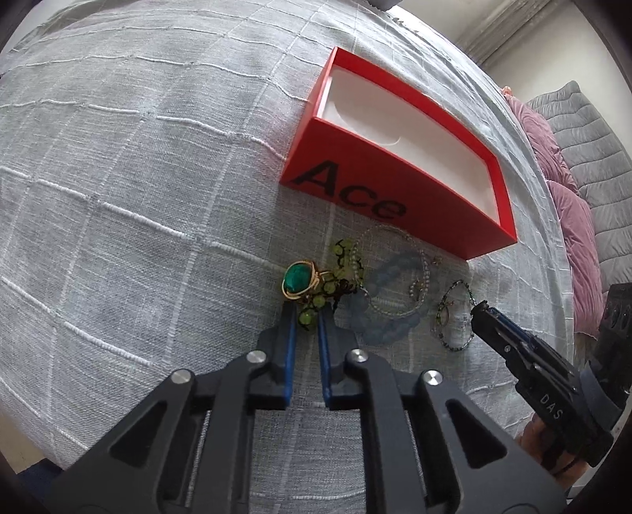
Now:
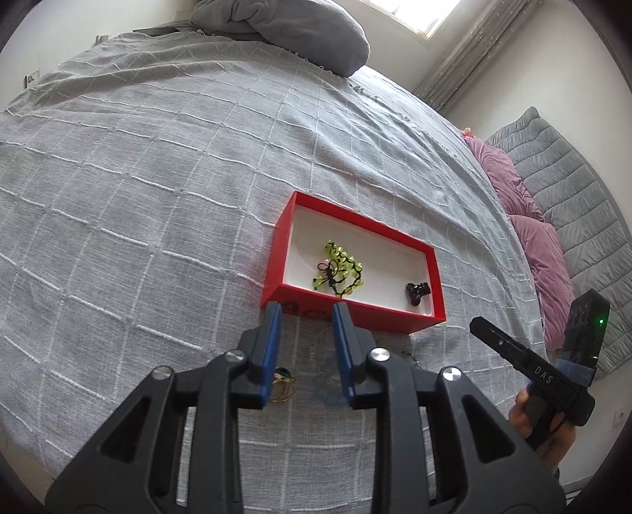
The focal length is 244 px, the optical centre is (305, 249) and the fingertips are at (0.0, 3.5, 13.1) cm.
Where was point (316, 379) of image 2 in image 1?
[354, 298]
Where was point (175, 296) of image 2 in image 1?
[160, 164]
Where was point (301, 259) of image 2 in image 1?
[340, 117]
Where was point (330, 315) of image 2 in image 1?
[379, 204]
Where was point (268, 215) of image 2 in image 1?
[299, 90]
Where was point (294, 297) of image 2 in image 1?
[332, 152]
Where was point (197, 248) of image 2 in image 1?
[202, 110]
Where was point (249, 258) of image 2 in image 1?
[270, 123]
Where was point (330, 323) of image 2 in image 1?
[376, 222]
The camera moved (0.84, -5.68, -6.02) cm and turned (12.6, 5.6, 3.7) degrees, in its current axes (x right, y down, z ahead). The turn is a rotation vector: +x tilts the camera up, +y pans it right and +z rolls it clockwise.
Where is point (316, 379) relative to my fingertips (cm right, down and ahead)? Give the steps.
Match in image 1: (354, 298)
Lens distortion: too large to triangulate
Estimated depth ≈ 19.3 cm
Right of the camera ≈ 0.9 cm
Down from the camera ≈ 11.5 cm
Offset = (right, down, depth) - fingertips = (0.9, 11.5, 19.3) - (0.0, 3.5, 13.1) = (0.9, 8.0, 6.2) cm
Between the fingers? no
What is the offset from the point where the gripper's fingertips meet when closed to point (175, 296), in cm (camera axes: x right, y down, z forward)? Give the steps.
Match in image 1: (160, 164)
Lens distortion: too large to triangulate
Estimated depth ≈ 17.7 cm
Right of the camera ≈ -10.7 cm
Down from the camera ≈ 3.9 cm
Offset = (right, down, depth) - fingertips = (-10.7, 3.9, 17.7) - (0.0, 3.5, 13.1) = (-10.7, 0.4, 4.6) cm
Between the fingers? no
